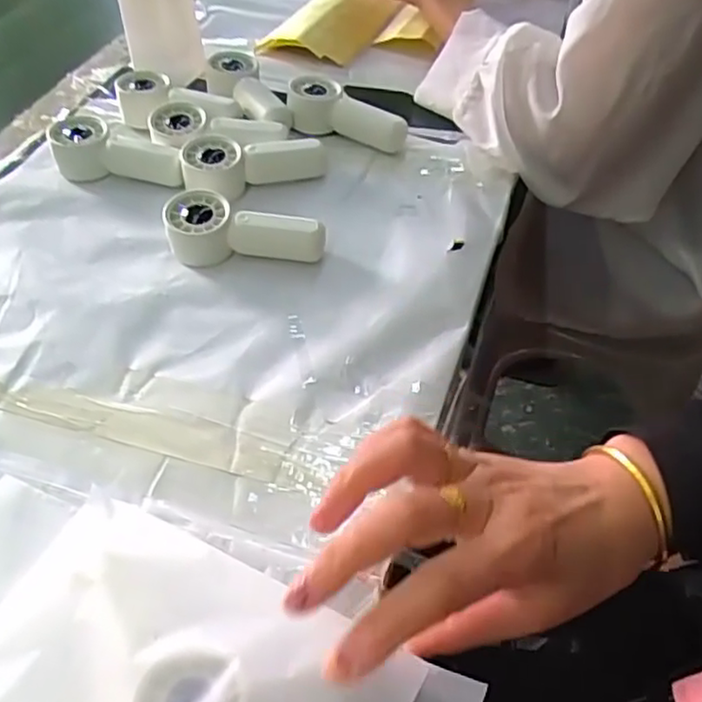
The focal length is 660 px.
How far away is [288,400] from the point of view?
393mm

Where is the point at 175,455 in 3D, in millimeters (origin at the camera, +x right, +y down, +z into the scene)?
(-99, 59, 371)

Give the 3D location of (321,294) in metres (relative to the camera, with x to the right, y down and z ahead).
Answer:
(-0.020, -0.039, 0.454)

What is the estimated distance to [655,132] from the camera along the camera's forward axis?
19.94 inches

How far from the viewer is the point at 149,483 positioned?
361 mm

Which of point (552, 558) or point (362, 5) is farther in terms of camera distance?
point (362, 5)

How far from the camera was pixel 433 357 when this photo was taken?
41.5cm

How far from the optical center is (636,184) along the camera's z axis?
54.5cm

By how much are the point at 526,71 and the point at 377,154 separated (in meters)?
0.137

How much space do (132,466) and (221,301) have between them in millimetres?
131

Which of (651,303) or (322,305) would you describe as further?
(651,303)

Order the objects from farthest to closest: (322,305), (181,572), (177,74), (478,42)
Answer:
1. (177,74)
2. (478,42)
3. (322,305)
4. (181,572)

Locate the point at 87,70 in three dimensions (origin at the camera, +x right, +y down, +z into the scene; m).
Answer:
(-0.265, -0.281, 0.662)

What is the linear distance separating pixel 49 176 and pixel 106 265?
0.442 feet

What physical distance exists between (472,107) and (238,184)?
21.3cm

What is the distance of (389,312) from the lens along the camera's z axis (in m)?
0.432

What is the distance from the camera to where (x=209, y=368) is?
410 millimetres

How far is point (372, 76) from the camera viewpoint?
25.03 inches

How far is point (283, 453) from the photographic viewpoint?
1.217 ft

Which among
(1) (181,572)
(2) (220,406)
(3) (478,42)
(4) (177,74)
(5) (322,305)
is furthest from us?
(4) (177,74)

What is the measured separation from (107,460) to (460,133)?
15.71 inches

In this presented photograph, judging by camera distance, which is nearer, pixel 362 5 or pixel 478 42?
pixel 478 42

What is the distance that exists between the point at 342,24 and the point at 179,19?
0.190 metres
